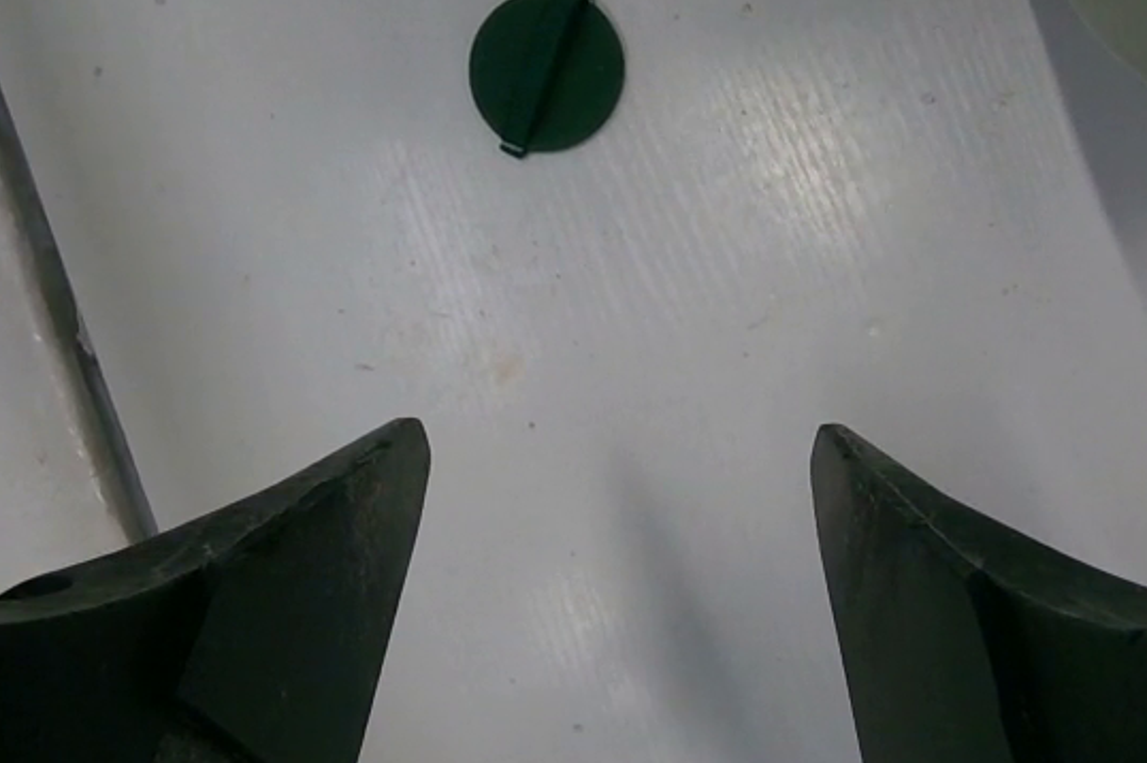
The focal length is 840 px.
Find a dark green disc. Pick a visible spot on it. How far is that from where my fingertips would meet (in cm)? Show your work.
Where the fingertips would meet: at (614, 442), depth: about 14.9 cm
Dark green disc: at (546, 65), depth: about 27.3 cm
Ahead = object depth - fingertip depth = 27.3 - 14.9 = 12.4 cm
Right of the fingertips: about -2.7 cm
Down from the fingertips: about -10.7 cm
Distance = sqrt(ahead^2 + right^2 + down^2) = sqrt(12.4^2 + (-2.7)^2 + (-10.7)^2) = 16.6 cm
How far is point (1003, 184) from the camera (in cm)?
24.9
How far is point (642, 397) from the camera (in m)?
0.276
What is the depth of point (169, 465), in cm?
32.0
